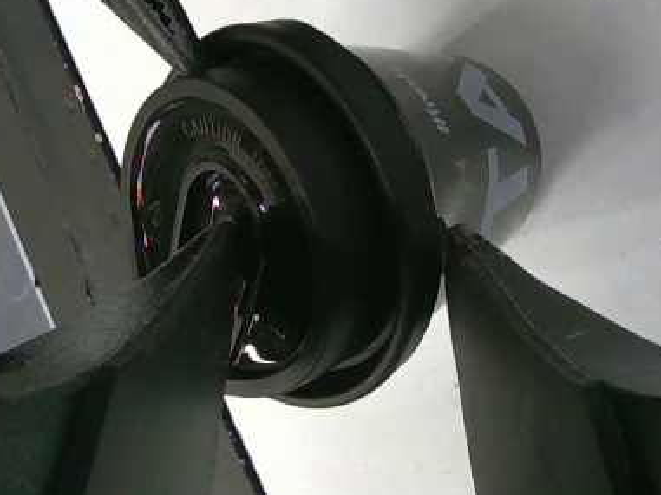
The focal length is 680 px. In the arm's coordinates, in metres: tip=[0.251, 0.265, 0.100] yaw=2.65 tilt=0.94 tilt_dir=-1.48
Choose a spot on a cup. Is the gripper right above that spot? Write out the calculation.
Cup: pixel (479, 146)
Going straight down, the gripper lands at: (342, 235)
Offset right in the picture ≈ 0.016 m
Offset up in the picture ≈ 0.017 m
Picture right, in the arm's axes = (cos(yaw), sin(yaw)) = (cos(2.65), sin(2.65)) = (-0.882, 0.472)
Picture up, in the arm's axes = (-sin(yaw), cos(yaw)) = (-0.472, -0.882)
Move = offset right · picture right + offset up · picture up = 0.016 · (-0.882, 0.472) + 0.017 · (-0.472, -0.882) = (-0.022, -0.007) m
New position = tip + move = (0.251, 0.265) + (-0.022, -0.007) = (0.229, 0.258) m
Length of the move = √((-0.022)² + (-0.007)²) = 0.023 m
Lined up (within 0.02 m)? 0.023 ≥ 0.02, so no
